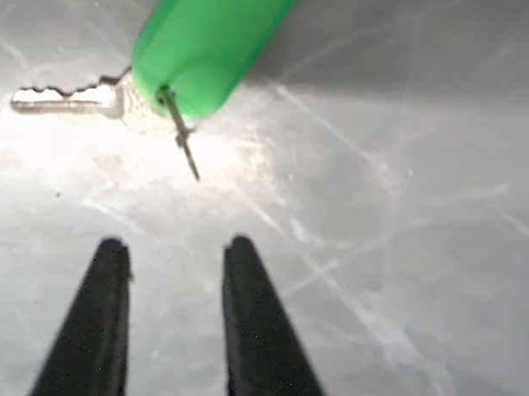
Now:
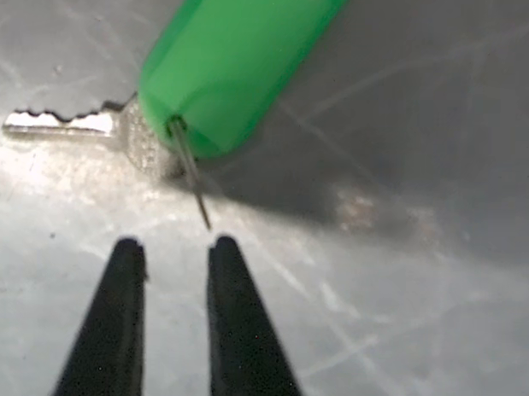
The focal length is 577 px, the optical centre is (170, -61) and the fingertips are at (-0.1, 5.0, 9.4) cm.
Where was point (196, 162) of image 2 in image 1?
[183, 125]
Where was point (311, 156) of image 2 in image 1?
[281, 113]
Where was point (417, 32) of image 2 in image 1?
[367, 5]
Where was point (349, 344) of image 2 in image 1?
[316, 268]
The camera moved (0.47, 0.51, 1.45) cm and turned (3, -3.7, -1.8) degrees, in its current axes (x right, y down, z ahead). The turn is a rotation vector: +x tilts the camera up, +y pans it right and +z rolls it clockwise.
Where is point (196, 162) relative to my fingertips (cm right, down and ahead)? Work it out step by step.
In image 1: (183, 125)
Lens distortion: small
Corrected for the turn = (183, 125) rotated by (-3, 3.7, 1.8) degrees = (215, 161)
Disparity in x = 215 − 196 = 19 px
Pixels from centre = 215 − 170 = 45 px
Depth = (focal length × move right − pixels from centre × move ahead) / disparity = (577 × 0.47 − 45 × 1.45) / 19 = (271.19 − 65.25) / 19 = 205.94 / 19 = 10.8 cm
Right of the camera ≈ 0.5 cm
Down from the camera ≈ 3.9 cm
Offset = (right, down, depth) − fingertips = (0.5, 3.9, 10.8) − (-0.1, 5.0, 9.4) = (0.6, -1.1, 1.4) cm
Between the fingers? no
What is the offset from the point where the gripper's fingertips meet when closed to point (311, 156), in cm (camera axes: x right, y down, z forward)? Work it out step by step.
In image 1: (281, 113)
Lens distortion: small
Corrected for the turn = (281, 113) rotated by (-3, 3.7, 1.8) degrees = (316, 153)
Disparity in x = 316 − 311 = 5 px, too small to triangulate
Depth by eye ≈ 10.4 cm
Right of the camera ≈ 2.5 cm
Down from the camera ≈ 3.7 cm
Offset = (right, down, depth) − fingertips = (2.5, 3.7, 10.4) − (-0.1, 5.0, 9.4) = (2.6, -1.3, 1.0) cm
Between the fingers? maybe
